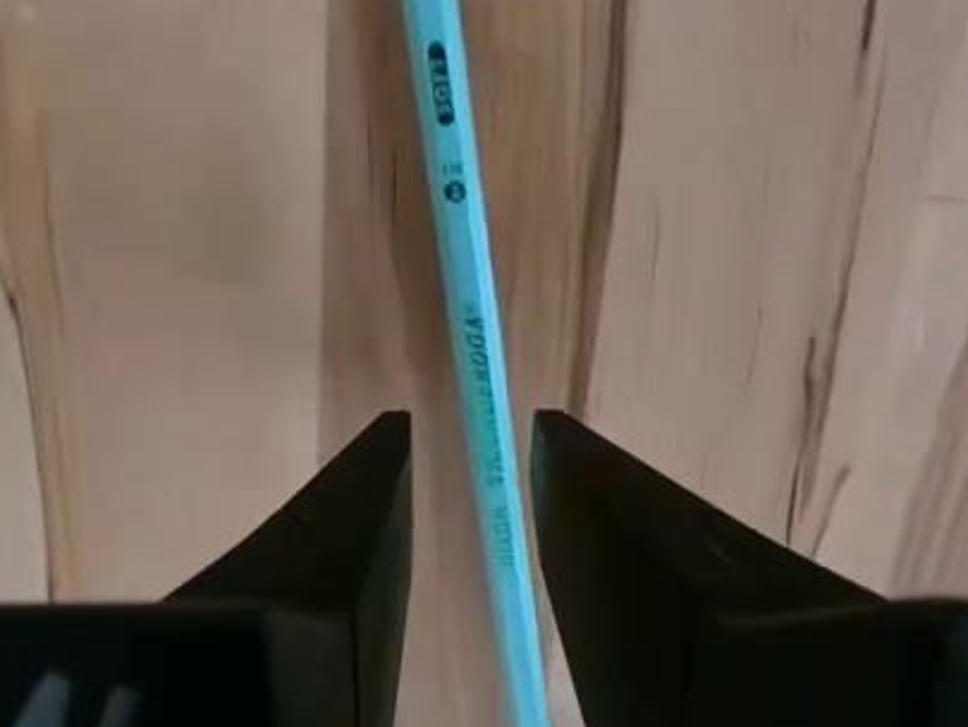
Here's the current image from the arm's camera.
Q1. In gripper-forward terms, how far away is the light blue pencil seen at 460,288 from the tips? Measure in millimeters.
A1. 15

